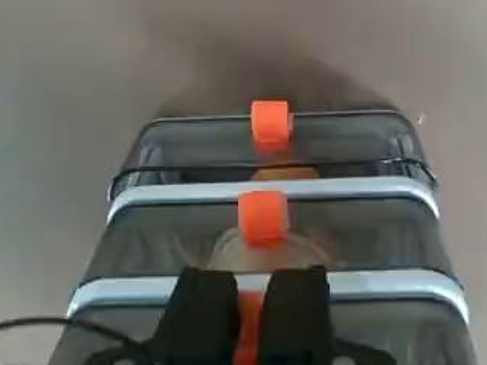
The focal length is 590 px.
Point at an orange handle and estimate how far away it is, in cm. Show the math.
Location: (260, 217)
Edge pixels: (263, 191), (263, 248)
Size in pixels = 248 - 191 = 57 px
True size: about 2.0 cm
Distance from the camera = focal length * true size / size in pixels = 590 * 2.0 / 57 = 20.7 cm
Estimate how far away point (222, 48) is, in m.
0.257
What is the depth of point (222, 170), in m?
0.238
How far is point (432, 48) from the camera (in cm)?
25.5
